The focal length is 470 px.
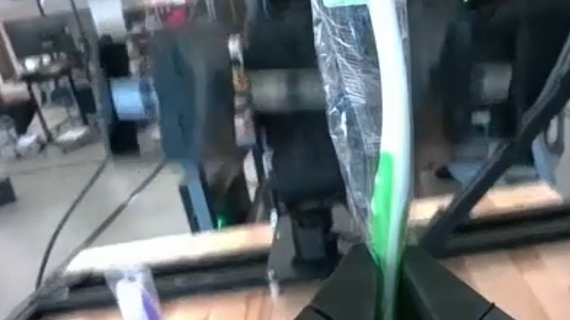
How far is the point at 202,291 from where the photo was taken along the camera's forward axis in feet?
1.983

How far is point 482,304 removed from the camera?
7.0 centimetres

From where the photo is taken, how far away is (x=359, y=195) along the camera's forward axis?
0.341 ft

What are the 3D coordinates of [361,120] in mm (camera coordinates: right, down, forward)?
(17, -9, 104)

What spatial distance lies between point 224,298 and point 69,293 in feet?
0.719

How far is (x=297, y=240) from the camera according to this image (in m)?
0.583

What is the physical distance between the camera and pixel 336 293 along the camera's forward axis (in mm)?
78

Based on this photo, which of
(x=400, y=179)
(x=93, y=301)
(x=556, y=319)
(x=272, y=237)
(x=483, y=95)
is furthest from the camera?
(x=272, y=237)

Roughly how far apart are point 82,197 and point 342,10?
4.445 meters

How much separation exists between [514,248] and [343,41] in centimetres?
53.7

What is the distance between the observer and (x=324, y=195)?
53.9 cm

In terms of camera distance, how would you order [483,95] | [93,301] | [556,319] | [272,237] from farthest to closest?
[272,237] > [93,301] > [556,319] > [483,95]

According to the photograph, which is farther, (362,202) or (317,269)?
(317,269)

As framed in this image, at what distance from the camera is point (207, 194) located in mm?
1813

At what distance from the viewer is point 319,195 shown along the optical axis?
539 mm

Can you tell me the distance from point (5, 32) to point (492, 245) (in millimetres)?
5323

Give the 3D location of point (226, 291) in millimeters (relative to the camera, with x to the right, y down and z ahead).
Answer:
(-73, 167, 599)

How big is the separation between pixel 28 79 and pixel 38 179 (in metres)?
1.029

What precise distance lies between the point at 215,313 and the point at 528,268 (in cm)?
37.0

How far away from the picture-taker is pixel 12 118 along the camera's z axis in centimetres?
490.2

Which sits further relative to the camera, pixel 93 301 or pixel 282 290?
pixel 93 301

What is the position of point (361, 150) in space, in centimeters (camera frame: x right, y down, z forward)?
(1.7, -0.2, 10.4)

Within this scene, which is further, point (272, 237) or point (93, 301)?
point (272, 237)
